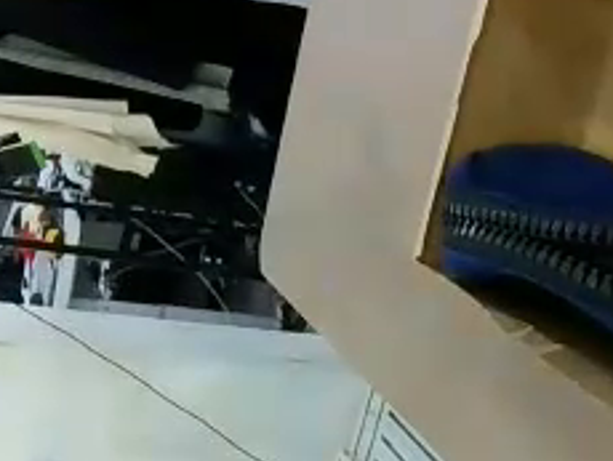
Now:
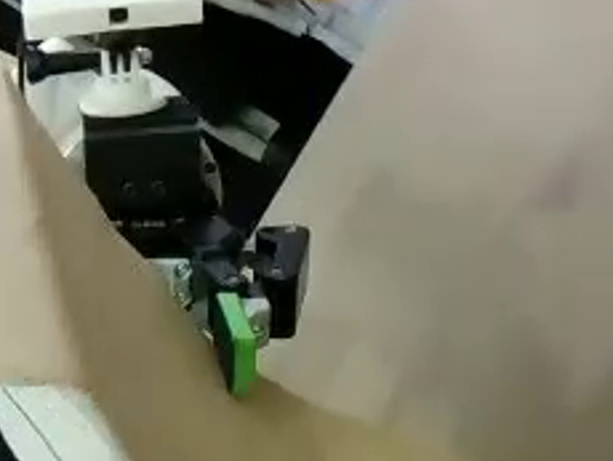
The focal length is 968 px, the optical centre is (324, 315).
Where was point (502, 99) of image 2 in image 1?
out of view
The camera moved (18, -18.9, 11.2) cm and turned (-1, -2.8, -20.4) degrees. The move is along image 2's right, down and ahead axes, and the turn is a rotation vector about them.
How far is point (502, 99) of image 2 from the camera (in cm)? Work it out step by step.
Match in image 1: out of view, so can't triangulate
Depth ≈ 54.9 cm
